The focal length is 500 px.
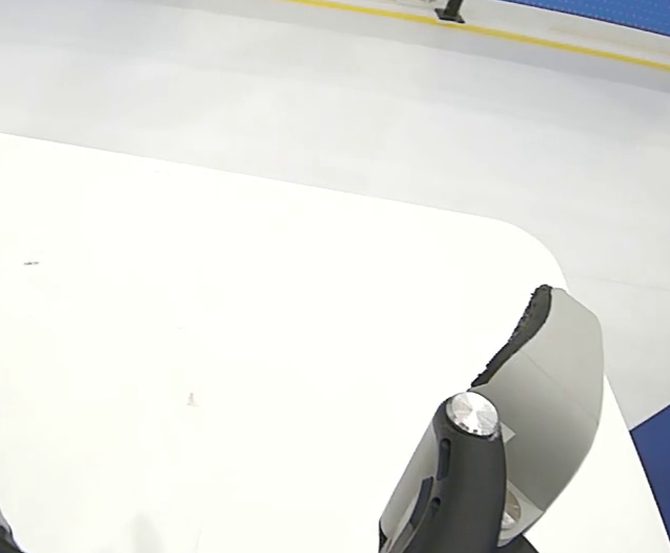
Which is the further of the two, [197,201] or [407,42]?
[407,42]

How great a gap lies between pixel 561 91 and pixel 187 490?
2.528 meters

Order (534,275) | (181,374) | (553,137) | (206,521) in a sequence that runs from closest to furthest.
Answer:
(206,521) < (181,374) < (534,275) < (553,137)

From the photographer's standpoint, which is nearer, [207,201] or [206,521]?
[206,521]

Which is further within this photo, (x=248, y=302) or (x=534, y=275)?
(x=534, y=275)

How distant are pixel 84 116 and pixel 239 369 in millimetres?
1491

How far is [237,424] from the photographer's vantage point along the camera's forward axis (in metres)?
0.300

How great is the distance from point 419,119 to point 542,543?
5.799 feet

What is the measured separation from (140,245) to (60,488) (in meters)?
0.185

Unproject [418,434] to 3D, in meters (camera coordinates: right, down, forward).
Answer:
(0.049, 0.101, 0.331)

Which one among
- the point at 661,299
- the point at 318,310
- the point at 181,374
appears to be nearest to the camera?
the point at 181,374

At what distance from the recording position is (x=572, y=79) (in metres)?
2.480

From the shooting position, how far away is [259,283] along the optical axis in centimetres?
37.7

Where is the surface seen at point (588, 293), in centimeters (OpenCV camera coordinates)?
(68.5, 5.1, 150.2)

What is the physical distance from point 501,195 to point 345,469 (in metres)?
1.547

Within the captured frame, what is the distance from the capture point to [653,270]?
164.3cm

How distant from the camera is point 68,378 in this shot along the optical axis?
0.288 m

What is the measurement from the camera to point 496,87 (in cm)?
224.5

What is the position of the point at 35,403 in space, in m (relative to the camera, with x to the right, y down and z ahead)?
(-0.178, 0.077, 0.272)

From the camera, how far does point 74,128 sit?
143.7 cm

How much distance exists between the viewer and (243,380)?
321 millimetres

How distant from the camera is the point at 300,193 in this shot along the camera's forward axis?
457 mm

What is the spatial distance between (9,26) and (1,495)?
7.102 feet
